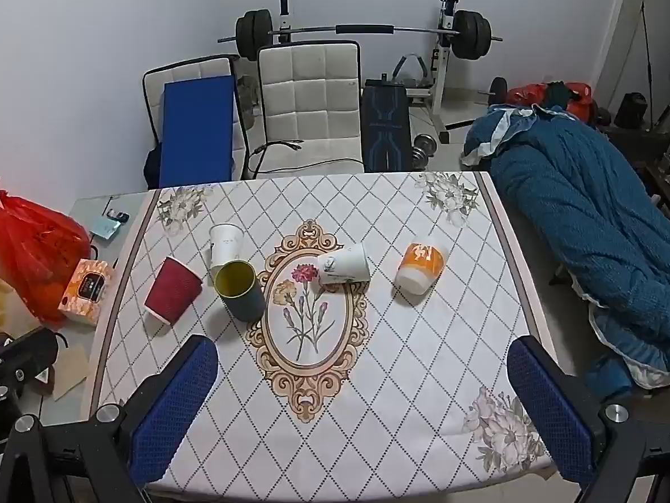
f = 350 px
Prompt: A point one quarter of the way from the white cup at (341, 265) toward the red ribbed paper cup at (177, 286) lies on which side of the white cup at (341, 265), left or right?
Response: Left.

Prompt: To move the view from the white cup at (341, 265) over to the red ribbed paper cup at (177, 286), should the camera pan right or left?
Response: Left.

